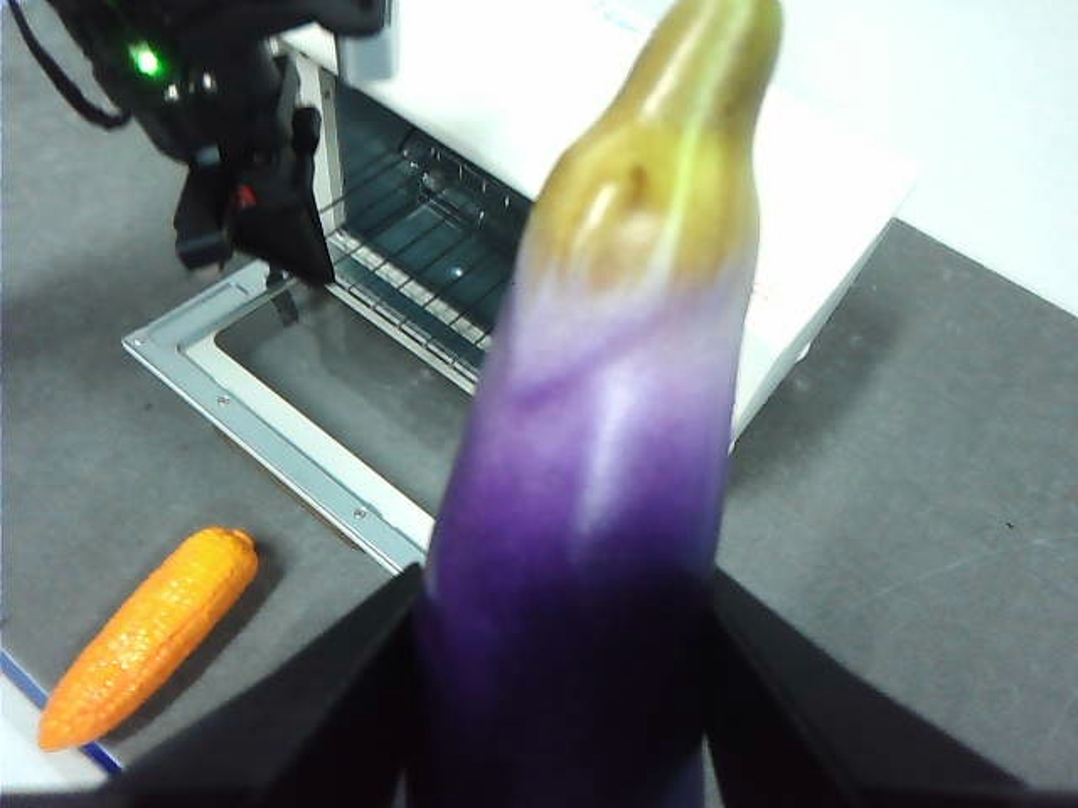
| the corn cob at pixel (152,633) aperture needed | 4.5 centimeters |
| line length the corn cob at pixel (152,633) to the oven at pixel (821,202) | 43.5 centimeters |
